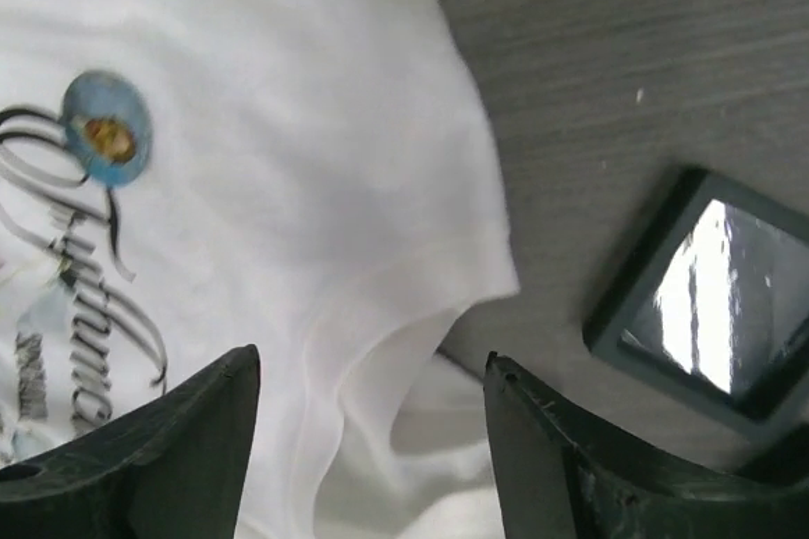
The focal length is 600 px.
gripper advance to level with the cloth at x=145, y=160 (centimeters): 11.3
sideways offset of the cloth at x=145, y=160 from fingertips (centimeters): left by 9.2
